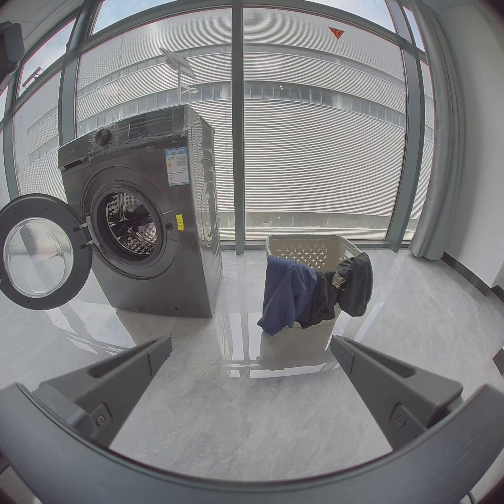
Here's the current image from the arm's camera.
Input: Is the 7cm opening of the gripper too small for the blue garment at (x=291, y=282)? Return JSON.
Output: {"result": true}
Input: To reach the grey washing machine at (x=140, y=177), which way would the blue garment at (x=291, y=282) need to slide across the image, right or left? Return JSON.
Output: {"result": "left"}
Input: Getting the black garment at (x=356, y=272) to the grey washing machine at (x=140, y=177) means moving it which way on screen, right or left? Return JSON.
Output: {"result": "left"}
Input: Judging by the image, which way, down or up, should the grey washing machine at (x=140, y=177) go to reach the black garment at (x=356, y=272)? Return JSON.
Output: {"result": "down"}
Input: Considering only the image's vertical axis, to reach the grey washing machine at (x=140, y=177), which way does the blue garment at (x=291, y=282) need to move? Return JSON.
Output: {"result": "up"}
